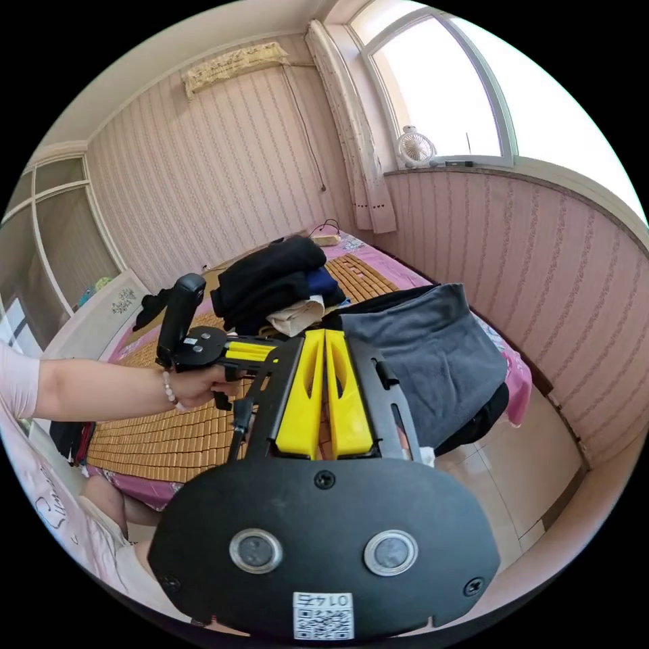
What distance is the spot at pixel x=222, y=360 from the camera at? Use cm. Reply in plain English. Measured from the camera, the spot at pixel x=222, y=360 is 18.9 cm away.
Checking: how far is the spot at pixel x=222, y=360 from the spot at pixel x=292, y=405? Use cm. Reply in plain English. Between the spot at pixel x=222, y=360 and the spot at pixel x=292, y=405, the distance is 15.5 cm.
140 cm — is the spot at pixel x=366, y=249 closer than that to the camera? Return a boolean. True
